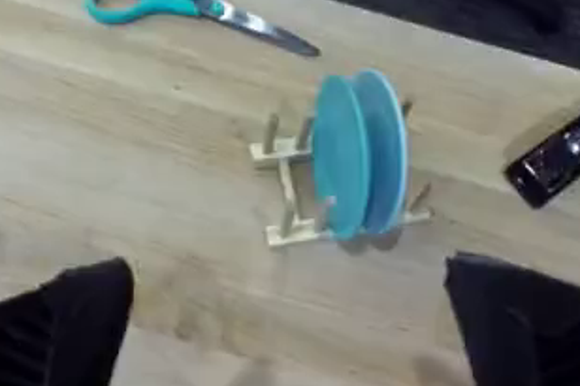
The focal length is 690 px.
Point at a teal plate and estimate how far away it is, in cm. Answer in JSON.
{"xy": [338, 132], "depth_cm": 46.4}
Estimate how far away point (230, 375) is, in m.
0.488
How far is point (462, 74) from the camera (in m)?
0.586
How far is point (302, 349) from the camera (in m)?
0.499
